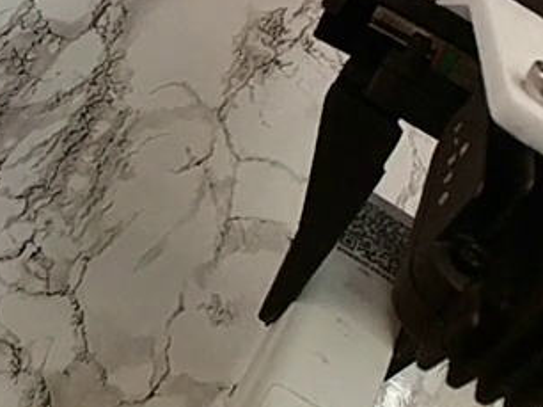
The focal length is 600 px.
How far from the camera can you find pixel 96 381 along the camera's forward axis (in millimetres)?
238

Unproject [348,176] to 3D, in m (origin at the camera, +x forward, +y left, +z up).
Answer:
(0.153, -0.020, 0.007)

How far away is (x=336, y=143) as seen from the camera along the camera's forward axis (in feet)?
0.49

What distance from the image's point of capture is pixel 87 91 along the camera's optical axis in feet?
1.09

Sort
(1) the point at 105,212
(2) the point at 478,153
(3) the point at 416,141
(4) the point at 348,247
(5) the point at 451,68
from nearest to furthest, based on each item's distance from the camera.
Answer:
(2) the point at 478,153
(5) the point at 451,68
(4) the point at 348,247
(1) the point at 105,212
(3) the point at 416,141

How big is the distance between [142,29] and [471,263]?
348 millimetres

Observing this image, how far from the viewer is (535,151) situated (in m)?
0.07

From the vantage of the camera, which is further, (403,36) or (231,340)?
(231,340)

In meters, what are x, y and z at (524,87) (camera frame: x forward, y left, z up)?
(0.076, -0.035, 0.015)

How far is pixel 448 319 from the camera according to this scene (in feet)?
0.23

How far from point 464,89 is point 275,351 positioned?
8.2 centimetres

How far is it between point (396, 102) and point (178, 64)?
0.25 meters

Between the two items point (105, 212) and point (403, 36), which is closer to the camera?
point (403, 36)

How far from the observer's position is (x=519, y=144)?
0.234 ft

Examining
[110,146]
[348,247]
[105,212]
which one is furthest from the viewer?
[110,146]

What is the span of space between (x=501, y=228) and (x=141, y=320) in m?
0.22

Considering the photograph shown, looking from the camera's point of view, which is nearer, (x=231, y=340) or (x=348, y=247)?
(x=348, y=247)

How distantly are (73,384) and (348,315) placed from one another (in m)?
0.13

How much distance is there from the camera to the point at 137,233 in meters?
0.29

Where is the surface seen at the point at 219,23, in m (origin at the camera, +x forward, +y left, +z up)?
(0.399, 0.034, 0.123)

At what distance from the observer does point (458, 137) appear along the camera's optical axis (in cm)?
8.6

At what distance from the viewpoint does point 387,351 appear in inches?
6.76
